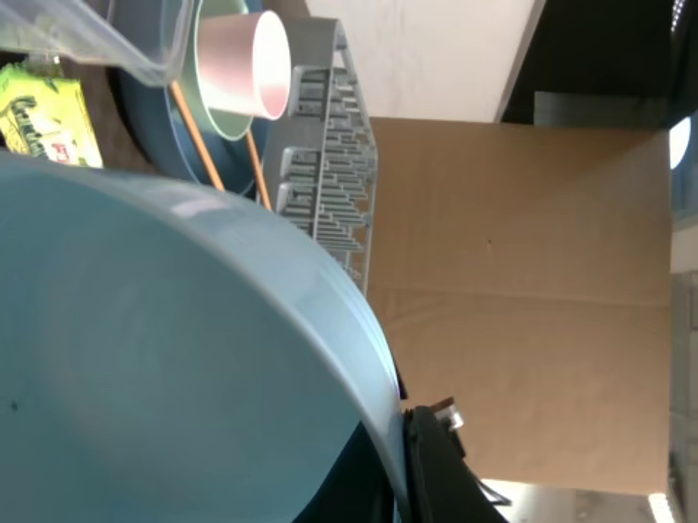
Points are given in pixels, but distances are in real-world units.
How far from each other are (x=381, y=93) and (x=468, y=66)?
8.62 inches

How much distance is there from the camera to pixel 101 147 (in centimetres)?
32.6

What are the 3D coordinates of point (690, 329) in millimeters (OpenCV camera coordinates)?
(2191, 435, 2820)

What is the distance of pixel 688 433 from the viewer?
2.79 meters

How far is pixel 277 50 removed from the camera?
0.38 metres

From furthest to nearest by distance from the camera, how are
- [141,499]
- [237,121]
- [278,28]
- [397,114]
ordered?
[397,114]
[237,121]
[278,28]
[141,499]

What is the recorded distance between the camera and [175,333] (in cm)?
13.6

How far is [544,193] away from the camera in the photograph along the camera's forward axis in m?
1.07

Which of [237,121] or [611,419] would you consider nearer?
[237,121]

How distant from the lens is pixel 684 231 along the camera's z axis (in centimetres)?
229.4

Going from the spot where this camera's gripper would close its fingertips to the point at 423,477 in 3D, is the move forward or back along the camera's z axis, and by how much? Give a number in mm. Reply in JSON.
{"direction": "back", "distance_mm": 32}

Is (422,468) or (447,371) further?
(447,371)

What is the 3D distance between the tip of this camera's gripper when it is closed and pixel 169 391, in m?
0.08

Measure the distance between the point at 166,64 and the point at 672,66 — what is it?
1.26 meters

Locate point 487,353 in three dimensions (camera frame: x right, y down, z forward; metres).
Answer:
(0.318, 0.211, 1.053)

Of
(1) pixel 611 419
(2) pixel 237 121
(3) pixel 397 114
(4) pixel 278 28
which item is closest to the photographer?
(4) pixel 278 28

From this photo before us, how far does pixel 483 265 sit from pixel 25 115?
0.96m

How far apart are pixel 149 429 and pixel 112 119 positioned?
25.8cm

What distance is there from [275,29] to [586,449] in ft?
3.39

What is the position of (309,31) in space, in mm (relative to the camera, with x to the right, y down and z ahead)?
(-44, -262, 540)

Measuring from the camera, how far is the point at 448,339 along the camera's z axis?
1073 mm

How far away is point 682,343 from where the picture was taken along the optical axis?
2.83 m

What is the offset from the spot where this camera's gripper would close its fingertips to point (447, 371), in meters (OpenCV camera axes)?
(0.218, 0.217, 0.970)

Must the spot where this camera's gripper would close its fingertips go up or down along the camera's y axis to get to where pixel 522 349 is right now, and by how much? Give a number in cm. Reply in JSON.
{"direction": "down", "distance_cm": 16.6}

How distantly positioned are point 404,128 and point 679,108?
0.72m

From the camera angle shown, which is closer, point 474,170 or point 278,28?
point 278,28

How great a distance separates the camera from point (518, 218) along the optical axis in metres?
1.08
